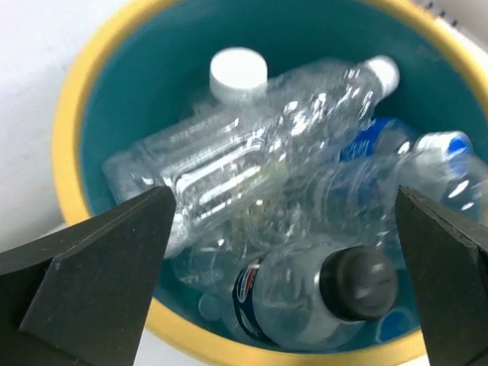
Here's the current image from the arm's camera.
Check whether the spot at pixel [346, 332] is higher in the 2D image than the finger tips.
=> No.
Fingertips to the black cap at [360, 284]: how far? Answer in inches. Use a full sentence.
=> Measured from the fingertips, the black cap at [360, 284] is 1.9 in away.
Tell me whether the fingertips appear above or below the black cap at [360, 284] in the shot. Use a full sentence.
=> The fingertips appear above the black cap at [360, 284] in the shot.
